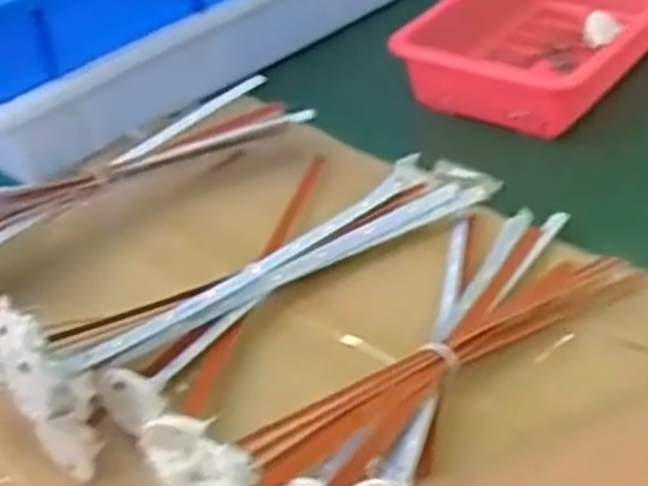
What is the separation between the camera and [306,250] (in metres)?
0.579

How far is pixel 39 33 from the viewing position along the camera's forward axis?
2.191 ft

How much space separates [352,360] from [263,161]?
0.236 metres

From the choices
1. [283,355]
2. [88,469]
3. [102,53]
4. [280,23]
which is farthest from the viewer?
[280,23]

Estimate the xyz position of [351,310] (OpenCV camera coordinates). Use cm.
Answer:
(1.7, 4.2, 56.6)

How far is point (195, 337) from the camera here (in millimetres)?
528

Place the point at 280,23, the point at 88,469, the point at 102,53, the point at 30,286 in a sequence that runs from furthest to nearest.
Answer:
the point at 280,23
the point at 102,53
the point at 30,286
the point at 88,469

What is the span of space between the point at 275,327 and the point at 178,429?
3.88 inches

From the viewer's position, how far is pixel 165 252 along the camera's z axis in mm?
686

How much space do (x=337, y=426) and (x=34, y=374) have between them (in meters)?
0.148

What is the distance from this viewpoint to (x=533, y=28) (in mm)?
878

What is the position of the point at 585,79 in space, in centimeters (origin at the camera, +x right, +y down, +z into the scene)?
(20.7, -12.9, 72.0)

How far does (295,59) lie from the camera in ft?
2.875

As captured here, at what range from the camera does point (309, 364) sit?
21.17 inches

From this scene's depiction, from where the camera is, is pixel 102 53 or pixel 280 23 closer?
pixel 102 53

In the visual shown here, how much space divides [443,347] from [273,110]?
299 mm

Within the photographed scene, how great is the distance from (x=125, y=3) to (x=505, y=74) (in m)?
0.296

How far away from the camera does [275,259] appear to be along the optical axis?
0.571 meters

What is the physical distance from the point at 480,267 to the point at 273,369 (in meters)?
0.139

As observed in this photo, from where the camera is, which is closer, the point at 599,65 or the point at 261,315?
the point at 261,315

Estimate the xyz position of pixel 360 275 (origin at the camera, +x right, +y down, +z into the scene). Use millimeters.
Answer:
(23, 21, 584)

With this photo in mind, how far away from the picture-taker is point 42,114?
0.714 meters

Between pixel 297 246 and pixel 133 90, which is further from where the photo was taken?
pixel 133 90
